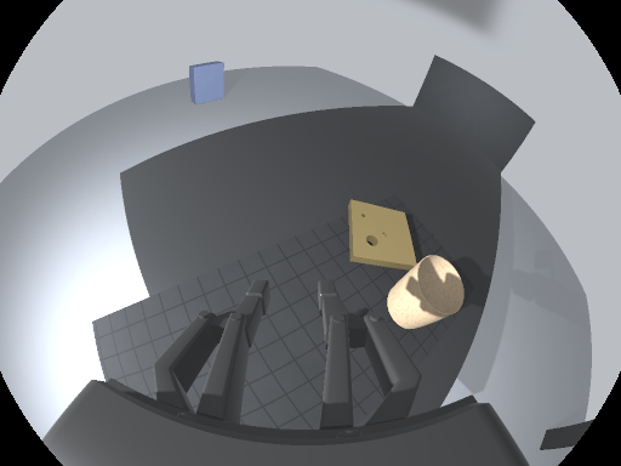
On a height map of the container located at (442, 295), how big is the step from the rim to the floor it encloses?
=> Approx. 7.1cm
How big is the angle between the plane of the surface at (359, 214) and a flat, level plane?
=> Approx. 1 degree
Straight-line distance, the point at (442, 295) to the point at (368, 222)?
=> Approx. 16.2cm
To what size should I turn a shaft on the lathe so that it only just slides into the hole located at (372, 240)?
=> Approx. 2.0cm
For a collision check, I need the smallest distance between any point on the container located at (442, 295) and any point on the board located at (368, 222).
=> Approx. 2.2cm
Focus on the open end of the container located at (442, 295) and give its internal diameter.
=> Approx. 7.6cm
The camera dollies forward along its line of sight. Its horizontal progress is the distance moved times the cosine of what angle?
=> Approx. 52 degrees
